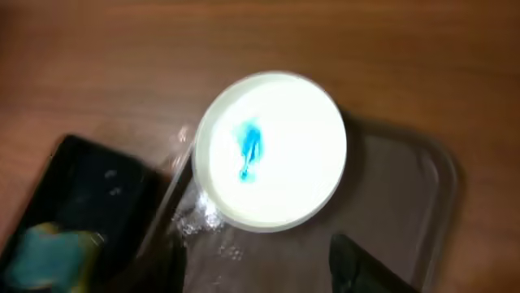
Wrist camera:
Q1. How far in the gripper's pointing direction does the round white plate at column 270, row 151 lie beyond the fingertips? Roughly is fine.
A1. About 0.23 metres, forward only.

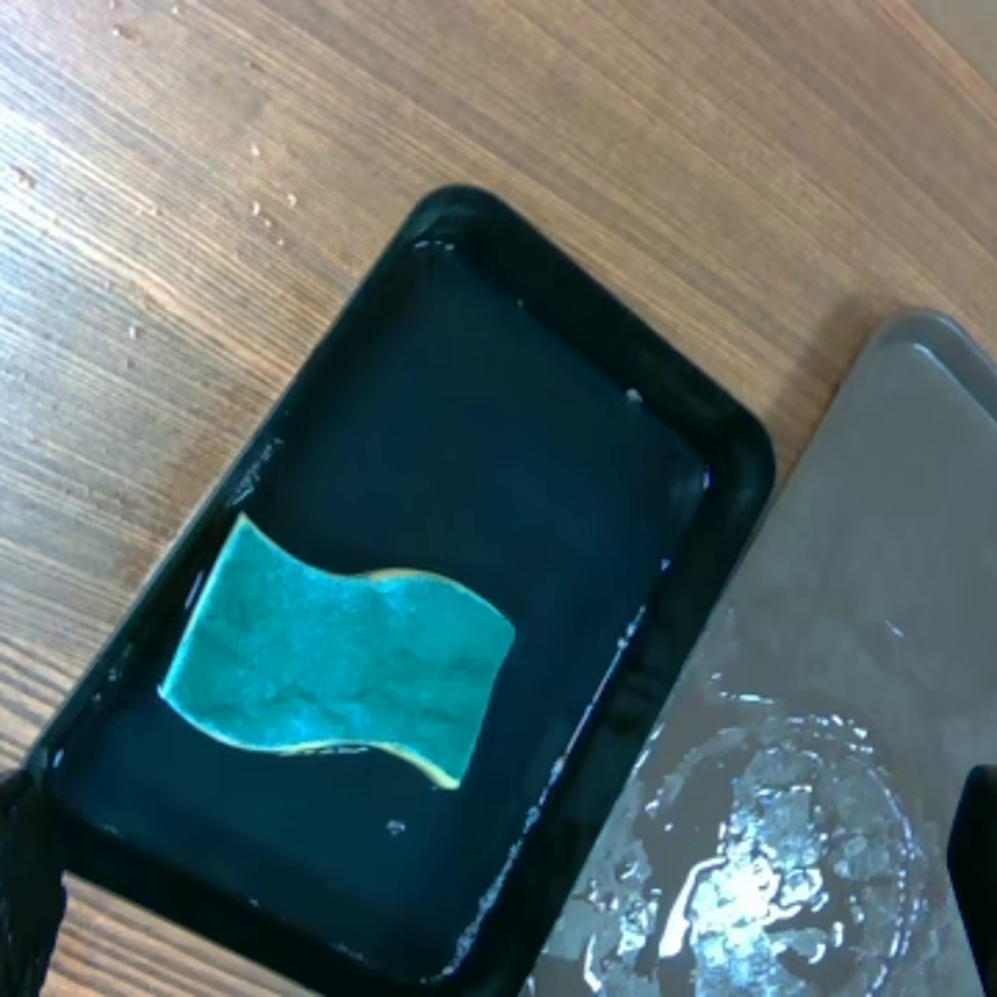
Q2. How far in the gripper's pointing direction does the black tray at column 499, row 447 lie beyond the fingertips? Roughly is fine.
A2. About 0.27 metres, forward only.

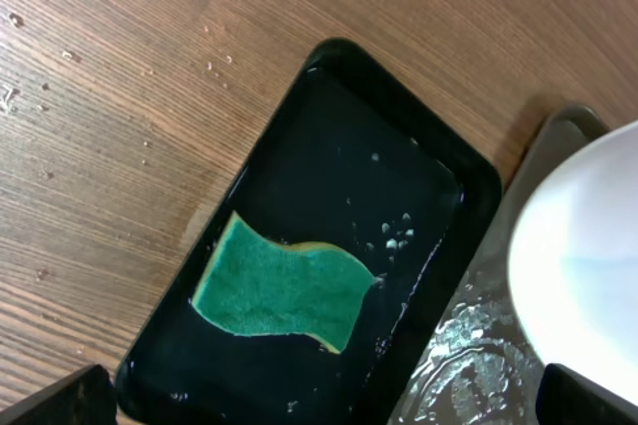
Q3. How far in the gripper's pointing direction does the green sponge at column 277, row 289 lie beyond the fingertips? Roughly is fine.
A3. About 0.19 metres, forward only.

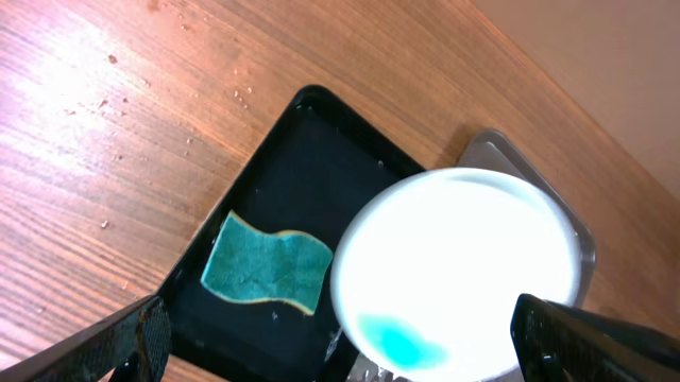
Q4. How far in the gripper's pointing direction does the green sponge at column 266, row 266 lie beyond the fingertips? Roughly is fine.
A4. About 0.18 metres, forward only.

